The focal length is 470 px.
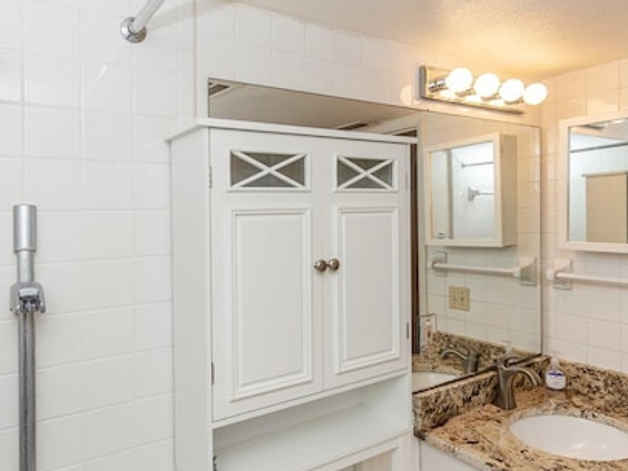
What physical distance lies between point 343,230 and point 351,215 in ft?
0.16

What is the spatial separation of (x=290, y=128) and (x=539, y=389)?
1505 mm

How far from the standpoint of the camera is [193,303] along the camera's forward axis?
1.10 meters

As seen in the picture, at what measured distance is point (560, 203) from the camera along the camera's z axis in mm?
1958

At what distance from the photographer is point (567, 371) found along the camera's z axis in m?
2.00

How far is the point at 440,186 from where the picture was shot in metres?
1.76

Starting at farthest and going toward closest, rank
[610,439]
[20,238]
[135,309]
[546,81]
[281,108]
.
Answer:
[546,81] > [610,439] > [281,108] > [135,309] > [20,238]

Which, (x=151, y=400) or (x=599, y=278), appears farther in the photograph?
(x=599, y=278)

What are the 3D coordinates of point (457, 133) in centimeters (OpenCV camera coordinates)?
(51, -37, 181)

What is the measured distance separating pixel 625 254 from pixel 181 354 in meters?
1.60

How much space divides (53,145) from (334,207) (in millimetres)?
700

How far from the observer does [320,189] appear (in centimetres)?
122

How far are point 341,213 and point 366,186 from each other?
0.13m

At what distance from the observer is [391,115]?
5.42ft

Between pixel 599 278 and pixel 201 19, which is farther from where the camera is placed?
pixel 599 278

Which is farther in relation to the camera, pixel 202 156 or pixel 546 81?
pixel 546 81

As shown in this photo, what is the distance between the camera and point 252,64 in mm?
1349

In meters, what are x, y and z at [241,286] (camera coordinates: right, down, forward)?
(-0.17, 0.12, 1.09)

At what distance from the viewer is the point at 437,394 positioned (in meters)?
1.58

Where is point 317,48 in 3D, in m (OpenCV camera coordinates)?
(0.00, -0.57, 1.48)

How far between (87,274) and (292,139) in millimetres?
598

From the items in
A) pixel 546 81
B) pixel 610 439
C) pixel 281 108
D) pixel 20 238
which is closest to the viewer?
pixel 20 238

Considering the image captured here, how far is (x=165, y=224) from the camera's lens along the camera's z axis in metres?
1.20
